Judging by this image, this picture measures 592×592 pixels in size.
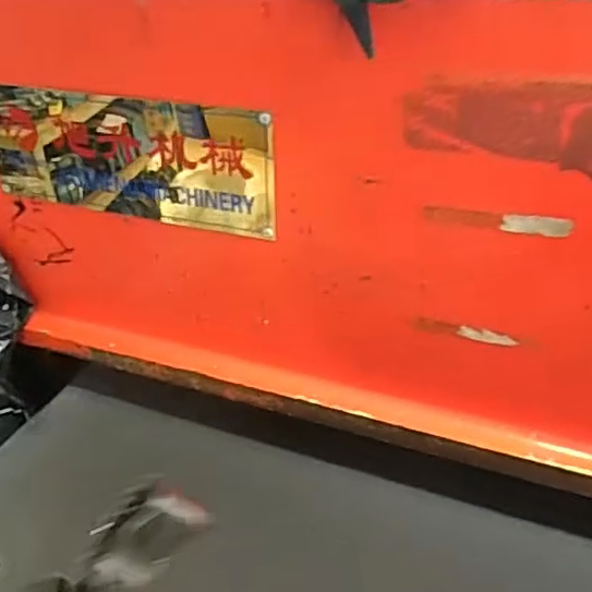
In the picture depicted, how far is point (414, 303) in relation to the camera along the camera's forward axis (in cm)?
52.5

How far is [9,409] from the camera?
2.326ft

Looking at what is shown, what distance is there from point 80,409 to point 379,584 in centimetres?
34.1

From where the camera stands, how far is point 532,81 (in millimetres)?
416

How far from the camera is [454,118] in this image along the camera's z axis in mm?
443

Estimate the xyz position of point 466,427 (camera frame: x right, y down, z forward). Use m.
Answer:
(0.138, 0.108, 0.555)

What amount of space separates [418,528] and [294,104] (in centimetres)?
39.7

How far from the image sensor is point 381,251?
0.515 metres

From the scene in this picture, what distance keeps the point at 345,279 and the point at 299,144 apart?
0.370ft

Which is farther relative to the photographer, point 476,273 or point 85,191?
point 85,191

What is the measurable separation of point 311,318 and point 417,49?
0.229 meters

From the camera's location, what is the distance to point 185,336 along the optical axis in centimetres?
62.7

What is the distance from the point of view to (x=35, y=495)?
63.6 centimetres

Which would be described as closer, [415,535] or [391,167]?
[391,167]

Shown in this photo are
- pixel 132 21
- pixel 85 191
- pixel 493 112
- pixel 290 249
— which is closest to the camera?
pixel 493 112

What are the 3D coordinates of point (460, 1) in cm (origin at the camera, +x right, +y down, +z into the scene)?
(9.6, -17.3, 40.4)

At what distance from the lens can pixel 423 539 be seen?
0.622 m

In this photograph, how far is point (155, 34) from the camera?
0.476 m

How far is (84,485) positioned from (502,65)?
0.529 meters

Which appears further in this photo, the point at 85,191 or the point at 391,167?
the point at 85,191

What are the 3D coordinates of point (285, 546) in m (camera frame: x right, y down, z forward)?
(-0.011, 0.247, 0.660)

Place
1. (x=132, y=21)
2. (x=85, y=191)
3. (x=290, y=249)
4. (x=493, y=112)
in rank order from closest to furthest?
(x=493, y=112), (x=132, y=21), (x=290, y=249), (x=85, y=191)

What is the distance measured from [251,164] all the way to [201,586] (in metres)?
0.413
